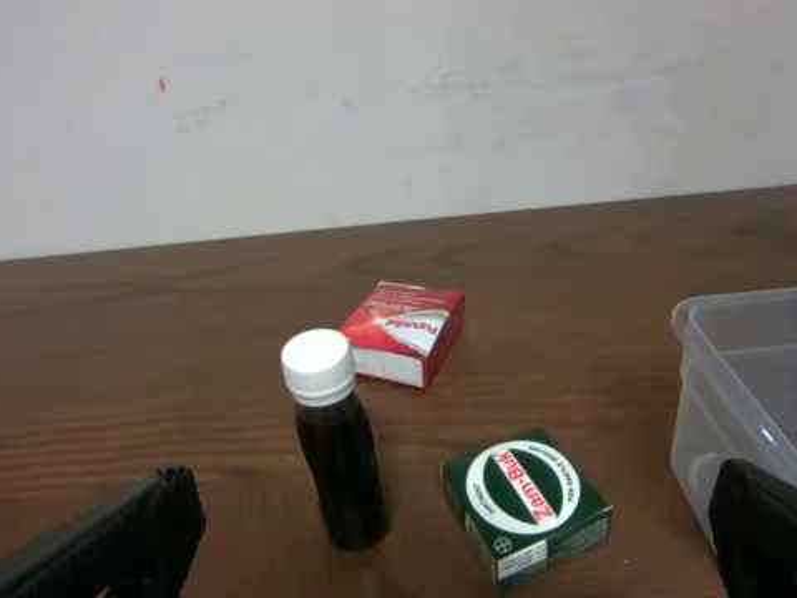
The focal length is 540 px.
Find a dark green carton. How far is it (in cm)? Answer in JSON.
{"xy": [532, 512], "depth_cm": 25.0}
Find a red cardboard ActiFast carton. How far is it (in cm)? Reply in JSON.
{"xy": [399, 329], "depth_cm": 37.2}
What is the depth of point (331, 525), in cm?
26.2
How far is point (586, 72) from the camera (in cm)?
54.1
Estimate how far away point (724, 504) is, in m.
0.091
